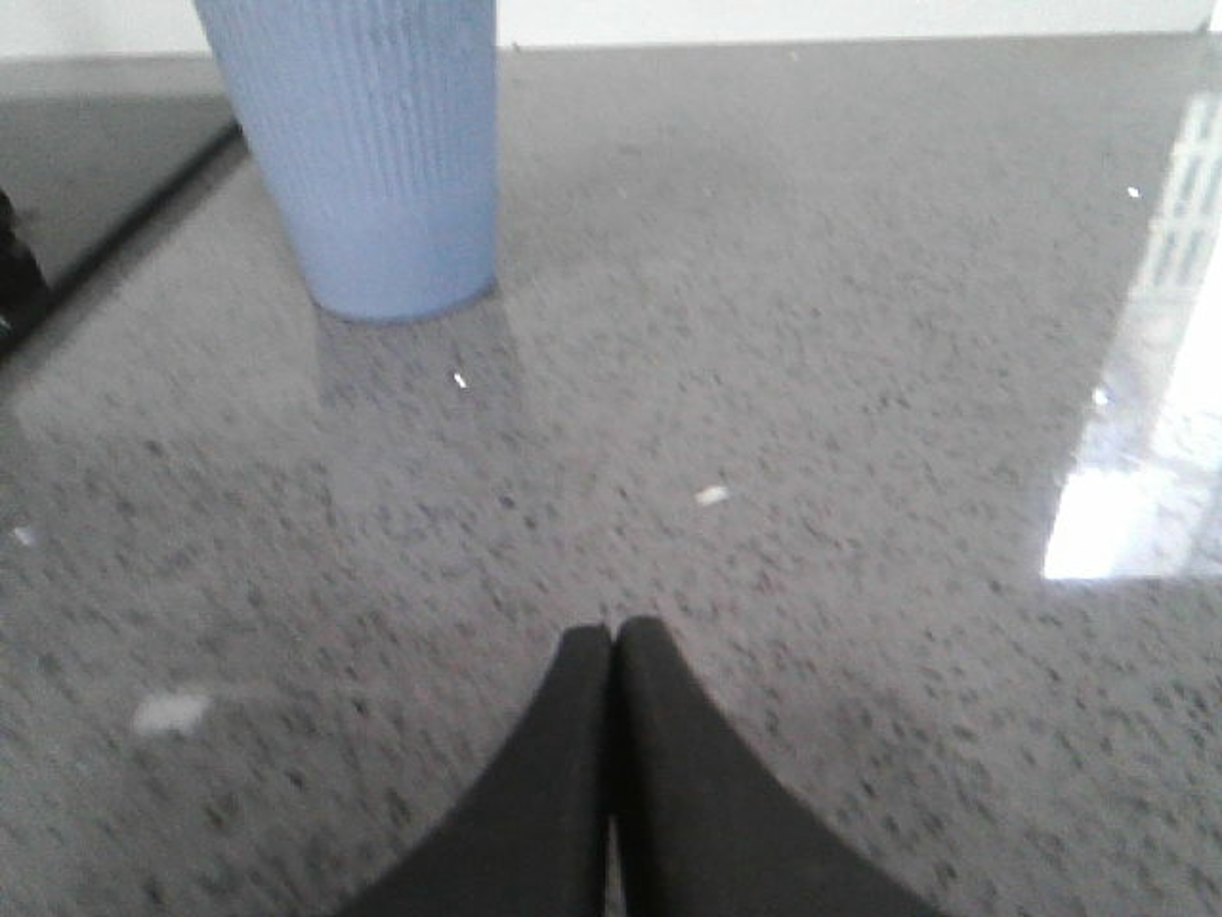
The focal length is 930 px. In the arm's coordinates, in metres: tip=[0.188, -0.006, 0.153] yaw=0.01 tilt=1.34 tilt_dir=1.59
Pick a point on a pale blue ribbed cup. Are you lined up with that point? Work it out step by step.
Pale blue ribbed cup: at (365, 144)
Where the gripper would land if lowered straight down: (638, 863)
Offset right in the image ~ -0.058 m
Offset up in the image ~ 0.154 m
Image right, in the arm's axes = (cos(yaw), sin(yaw)) = (cos(0.01), sin(0.01)) = (1.000, 0.010)
Image up, in the arm's axes = (-sin(yaw), cos(yaw)) = (-0.010, 1.000)
Move = offset right * image right + offset up * image up = -0.058 * (1.000, 0.010) + 0.154 * (-0.010, 1.000) = (-0.060, 0.153) m
Goal = tip + move = (0.188, -0.006) + (-0.060, 0.153) = (0.128, 0.147) m
Distance to move = sqrt((-0.060)**2 + 0.153**2) = 0.164 m
Lined up (within 0.02 m)? 0.164 >= 0.02, so no
